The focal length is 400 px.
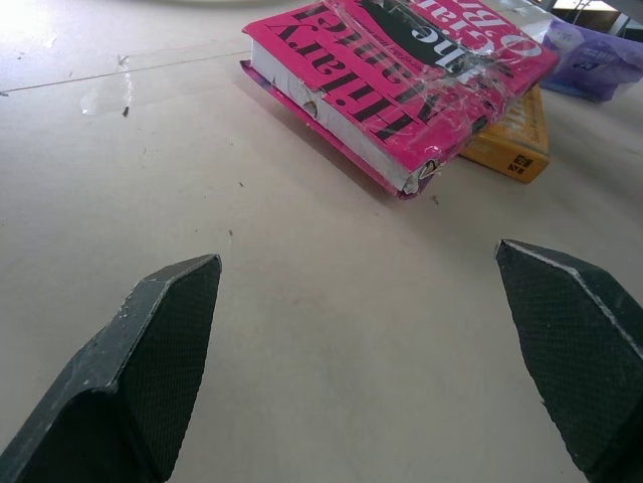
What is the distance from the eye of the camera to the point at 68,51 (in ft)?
0.829

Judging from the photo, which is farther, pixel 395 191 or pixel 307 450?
pixel 395 191

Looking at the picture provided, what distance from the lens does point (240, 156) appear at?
229 millimetres

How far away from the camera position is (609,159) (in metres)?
0.351

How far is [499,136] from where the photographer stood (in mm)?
260

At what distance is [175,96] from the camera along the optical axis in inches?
9.79

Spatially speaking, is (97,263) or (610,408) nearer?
(610,408)

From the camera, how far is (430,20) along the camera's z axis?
0.276 m

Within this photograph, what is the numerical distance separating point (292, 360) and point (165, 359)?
9.2 centimetres

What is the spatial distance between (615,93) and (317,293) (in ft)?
1.319

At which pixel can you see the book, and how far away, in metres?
(391, 60), 0.245 metres

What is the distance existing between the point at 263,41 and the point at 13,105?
0.464 ft

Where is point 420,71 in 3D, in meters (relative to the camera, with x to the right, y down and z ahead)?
(0.061, -0.106, 0.244)

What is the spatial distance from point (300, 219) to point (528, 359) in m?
0.140

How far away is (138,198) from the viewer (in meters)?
0.191

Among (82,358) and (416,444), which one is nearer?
(82,358)

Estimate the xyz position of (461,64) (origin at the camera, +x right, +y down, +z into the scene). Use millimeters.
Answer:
(91, -116, 257)

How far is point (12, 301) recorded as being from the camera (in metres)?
0.145
